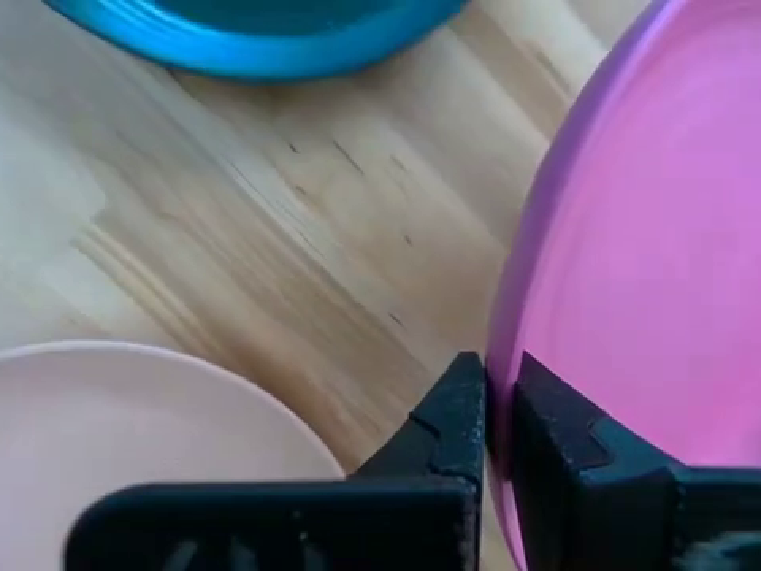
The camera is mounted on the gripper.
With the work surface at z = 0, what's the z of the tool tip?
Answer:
The tips are 11.1 cm up.
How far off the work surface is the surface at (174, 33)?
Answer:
Its height is 2.5 cm.
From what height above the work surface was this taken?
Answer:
It's 21.5 cm up.
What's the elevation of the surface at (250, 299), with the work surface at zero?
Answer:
It's 0.0 cm up.
